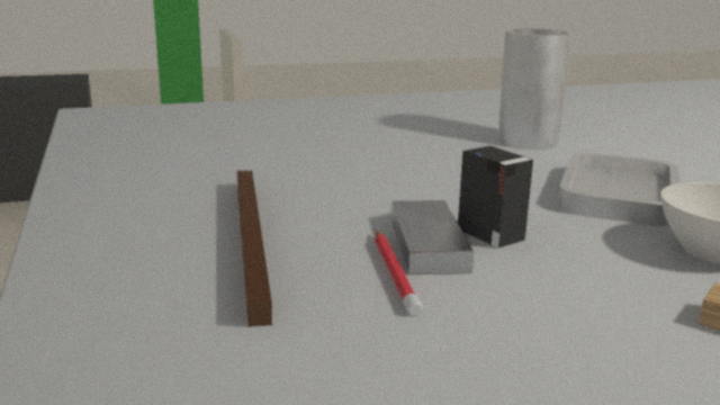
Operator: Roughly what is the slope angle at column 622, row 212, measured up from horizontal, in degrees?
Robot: 90
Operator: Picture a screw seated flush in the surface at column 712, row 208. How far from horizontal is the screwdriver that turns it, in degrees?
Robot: 30
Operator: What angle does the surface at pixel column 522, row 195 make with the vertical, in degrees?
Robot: 0
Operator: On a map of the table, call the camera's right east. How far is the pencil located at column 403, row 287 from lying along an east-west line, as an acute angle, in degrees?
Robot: 80
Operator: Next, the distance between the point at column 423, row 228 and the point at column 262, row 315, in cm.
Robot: 15.7
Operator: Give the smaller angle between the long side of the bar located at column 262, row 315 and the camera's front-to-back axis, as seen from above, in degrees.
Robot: 11
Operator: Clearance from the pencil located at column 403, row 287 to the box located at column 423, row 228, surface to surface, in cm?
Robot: 0.5
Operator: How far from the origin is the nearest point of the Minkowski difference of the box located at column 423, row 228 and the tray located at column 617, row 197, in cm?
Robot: 10.9
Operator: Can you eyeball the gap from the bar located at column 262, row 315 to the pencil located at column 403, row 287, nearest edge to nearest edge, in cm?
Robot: 8.3
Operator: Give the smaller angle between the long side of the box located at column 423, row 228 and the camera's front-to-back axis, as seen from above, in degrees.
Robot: 5
